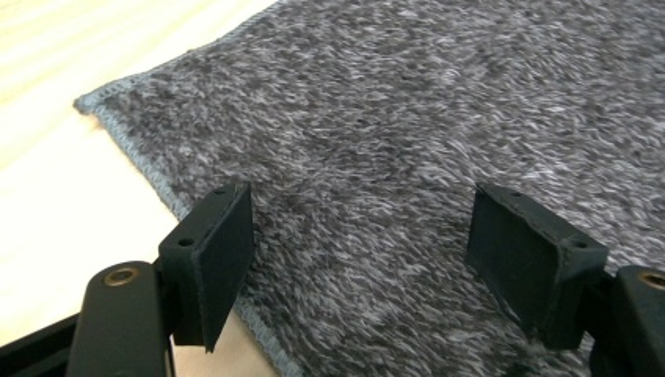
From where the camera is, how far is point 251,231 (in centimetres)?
11.3

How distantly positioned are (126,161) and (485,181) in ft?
0.54

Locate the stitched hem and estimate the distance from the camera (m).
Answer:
(134, 150), 0.154 m

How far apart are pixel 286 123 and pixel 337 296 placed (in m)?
0.08

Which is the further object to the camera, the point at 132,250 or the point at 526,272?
the point at 132,250

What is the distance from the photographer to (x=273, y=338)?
0.13 m

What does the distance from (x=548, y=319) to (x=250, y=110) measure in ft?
0.46

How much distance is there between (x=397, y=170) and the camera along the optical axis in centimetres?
15.4

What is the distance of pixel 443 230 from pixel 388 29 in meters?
0.11

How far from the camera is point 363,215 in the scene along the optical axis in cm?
14.7

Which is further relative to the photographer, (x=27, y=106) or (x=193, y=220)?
(x=27, y=106)

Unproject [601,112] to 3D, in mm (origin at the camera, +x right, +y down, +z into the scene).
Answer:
(136, -38, 169)

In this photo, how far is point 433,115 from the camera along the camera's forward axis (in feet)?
0.54

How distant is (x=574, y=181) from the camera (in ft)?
0.51

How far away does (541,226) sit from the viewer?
0.257 feet

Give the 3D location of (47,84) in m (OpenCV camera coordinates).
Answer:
(-0.140, -0.051, 0.167)

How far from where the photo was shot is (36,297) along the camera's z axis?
0.13 meters

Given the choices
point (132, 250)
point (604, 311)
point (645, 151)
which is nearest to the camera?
point (604, 311)
